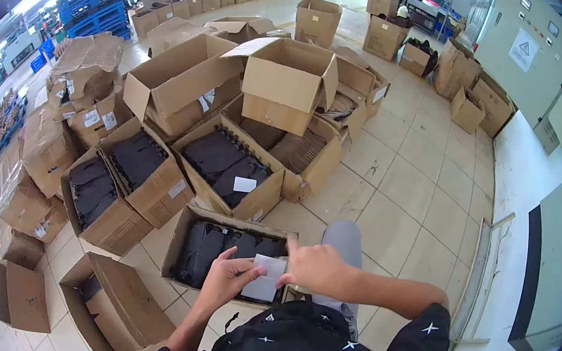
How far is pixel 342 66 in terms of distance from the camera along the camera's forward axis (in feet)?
3.796

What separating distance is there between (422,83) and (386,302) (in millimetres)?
2619

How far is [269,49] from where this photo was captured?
2.976 ft

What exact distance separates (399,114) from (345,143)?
29.55 inches

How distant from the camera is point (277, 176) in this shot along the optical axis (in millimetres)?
945

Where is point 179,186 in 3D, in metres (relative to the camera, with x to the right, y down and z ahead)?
(-0.489, 0.056, 0.985)

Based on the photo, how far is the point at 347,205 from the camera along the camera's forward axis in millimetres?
1198

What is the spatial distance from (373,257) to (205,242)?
848 millimetres

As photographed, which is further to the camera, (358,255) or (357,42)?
(357,42)

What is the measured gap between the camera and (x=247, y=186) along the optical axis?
3.029 feet

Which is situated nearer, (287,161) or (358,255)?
(358,255)

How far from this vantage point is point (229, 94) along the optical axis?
115.6cm

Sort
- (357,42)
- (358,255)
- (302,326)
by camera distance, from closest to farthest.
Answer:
(302,326), (358,255), (357,42)

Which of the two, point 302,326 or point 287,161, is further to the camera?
point 287,161

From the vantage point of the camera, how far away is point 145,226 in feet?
3.139

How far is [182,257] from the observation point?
2.449 feet

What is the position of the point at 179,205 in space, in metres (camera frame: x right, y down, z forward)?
(-0.527, 0.157, 1.057)

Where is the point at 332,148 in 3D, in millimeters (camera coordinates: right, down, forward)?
(260, -134, 1096)

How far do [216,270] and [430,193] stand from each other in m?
1.492

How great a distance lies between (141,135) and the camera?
1.009 metres

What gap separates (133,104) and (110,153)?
352mm

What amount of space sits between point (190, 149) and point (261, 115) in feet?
1.187

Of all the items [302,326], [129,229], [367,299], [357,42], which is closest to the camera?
[367,299]
